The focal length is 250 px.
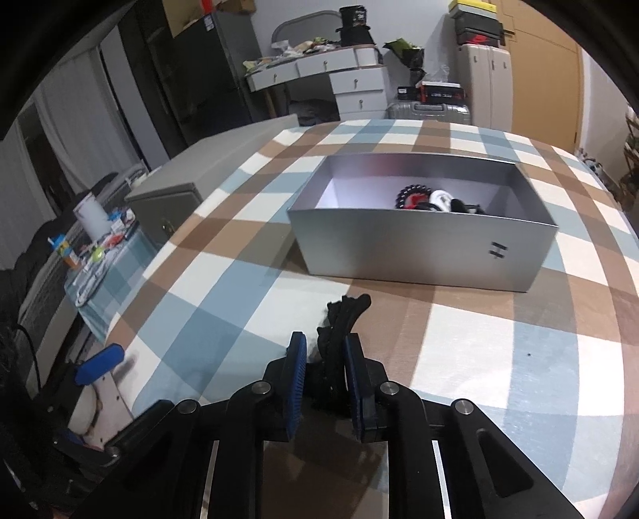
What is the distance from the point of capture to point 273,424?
6.5cm

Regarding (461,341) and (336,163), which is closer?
(461,341)

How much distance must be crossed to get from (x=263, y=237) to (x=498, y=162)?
246 millimetres

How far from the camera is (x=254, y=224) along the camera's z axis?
27.9 cm

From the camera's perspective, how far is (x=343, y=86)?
1.231 m

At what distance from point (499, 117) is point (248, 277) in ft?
5.476

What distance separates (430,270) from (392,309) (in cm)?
3.8

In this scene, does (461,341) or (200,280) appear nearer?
(461,341)

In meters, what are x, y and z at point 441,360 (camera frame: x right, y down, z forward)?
(0.071, 0.051, 0.133)

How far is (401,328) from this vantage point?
6.09 inches

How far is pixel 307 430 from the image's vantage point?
0.123 m

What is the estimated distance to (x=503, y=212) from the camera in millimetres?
188

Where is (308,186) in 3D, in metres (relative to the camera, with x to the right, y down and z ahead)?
(-0.014, -0.070, 0.181)

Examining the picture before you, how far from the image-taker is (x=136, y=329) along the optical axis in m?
0.207

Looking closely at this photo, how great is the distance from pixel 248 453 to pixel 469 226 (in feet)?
0.487

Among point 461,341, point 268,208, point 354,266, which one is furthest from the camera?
point 268,208

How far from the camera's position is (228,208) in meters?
0.328
